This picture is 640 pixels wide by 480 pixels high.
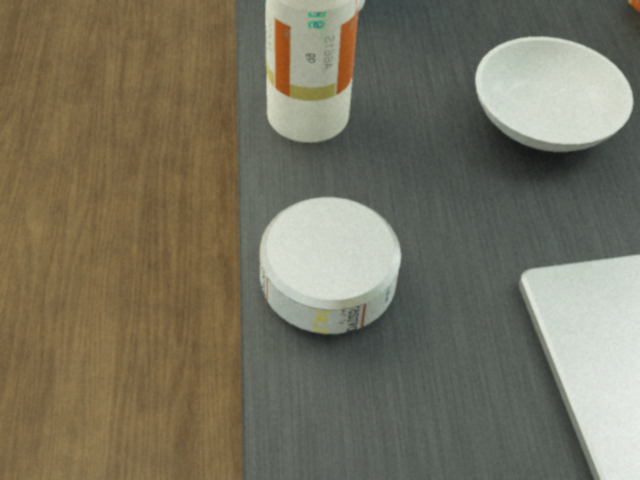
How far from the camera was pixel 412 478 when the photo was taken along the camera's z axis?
477 mm

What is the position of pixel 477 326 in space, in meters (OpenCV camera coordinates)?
(0.097, 0.053, 0.539)

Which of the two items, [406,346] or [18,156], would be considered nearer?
[406,346]

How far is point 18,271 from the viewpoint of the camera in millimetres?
1499

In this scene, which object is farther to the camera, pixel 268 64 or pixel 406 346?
pixel 268 64

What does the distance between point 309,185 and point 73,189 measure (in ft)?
3.631

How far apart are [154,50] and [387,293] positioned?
1460 millimetres

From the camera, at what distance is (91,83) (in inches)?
70.54

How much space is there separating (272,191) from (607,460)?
0.893 ft

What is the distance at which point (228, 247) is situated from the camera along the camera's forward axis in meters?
1.547

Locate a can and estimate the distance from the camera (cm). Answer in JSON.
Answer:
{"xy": [329, 265], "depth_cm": 52.0}

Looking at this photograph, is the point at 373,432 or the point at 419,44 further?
the point at 419,44

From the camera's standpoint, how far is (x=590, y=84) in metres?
0.660

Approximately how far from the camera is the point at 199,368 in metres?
1.397

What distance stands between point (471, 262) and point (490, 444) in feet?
0.415

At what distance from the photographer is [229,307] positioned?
4.823 ft

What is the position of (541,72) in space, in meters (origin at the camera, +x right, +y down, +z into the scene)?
(0.169, -0.128, 0.671)

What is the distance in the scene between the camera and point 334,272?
517mm
